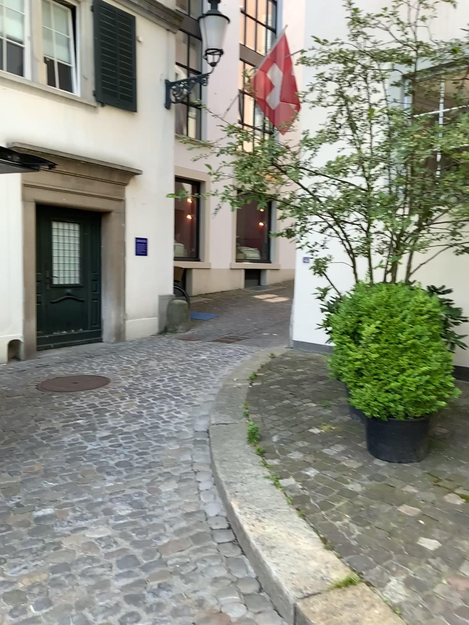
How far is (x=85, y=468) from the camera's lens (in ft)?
10.7

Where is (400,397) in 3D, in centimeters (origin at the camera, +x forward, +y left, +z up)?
(305, -97, -51)

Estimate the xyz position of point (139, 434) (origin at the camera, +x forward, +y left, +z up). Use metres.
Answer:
(3.88, 0.72, -0.92)

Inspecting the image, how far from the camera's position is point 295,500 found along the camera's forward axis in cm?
270

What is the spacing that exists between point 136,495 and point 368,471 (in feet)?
4.38

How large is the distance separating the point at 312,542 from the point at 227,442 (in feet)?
4.35

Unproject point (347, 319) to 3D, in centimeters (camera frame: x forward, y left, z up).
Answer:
(321, -69, -6)

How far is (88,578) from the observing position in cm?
218

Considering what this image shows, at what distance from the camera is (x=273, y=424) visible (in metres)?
3.83

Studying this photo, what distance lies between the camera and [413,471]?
3016 millimetres

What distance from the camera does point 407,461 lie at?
3.10 m

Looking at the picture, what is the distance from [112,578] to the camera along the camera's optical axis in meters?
2.19

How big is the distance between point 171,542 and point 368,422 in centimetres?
150

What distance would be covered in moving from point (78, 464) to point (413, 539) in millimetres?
2067

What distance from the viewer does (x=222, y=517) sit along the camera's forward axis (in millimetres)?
2715

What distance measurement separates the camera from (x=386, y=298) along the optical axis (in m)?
3.13
